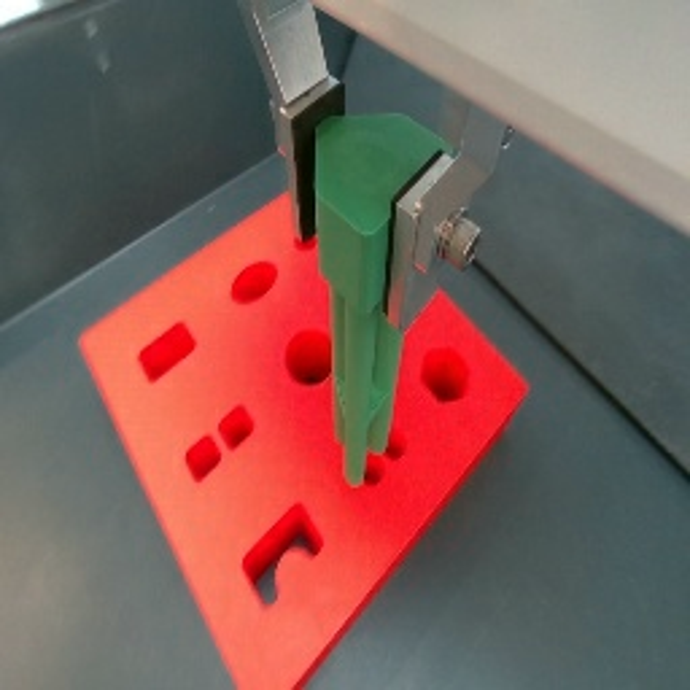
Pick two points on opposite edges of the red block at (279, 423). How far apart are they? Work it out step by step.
Physical size ≈ 23.0 cm
Edges: (151, 287), (404, 556)
Apparent size = √((404 − 151)² + (556 − 287)²) = 369 px
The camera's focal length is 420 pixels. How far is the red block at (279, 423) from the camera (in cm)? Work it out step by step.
Distance = focal length × physical size / apparent size = 420 × 23.0 / 369 = 26.2 cm
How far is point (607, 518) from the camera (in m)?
0.303
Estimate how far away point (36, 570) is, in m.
0.276
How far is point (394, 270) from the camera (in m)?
0.129
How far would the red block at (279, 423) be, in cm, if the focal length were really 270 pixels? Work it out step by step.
Distance = focal length × physical size / apparent size = 270 × 23.0 / 369 = 16.8 cm
